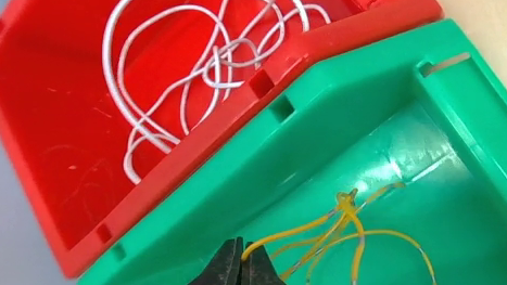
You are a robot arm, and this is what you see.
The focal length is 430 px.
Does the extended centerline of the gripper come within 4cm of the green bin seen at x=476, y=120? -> Nope
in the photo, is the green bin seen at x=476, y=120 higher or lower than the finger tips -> Higher
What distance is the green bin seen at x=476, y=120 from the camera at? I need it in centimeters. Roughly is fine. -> 14cm
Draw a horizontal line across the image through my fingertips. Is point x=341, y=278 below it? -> Yep
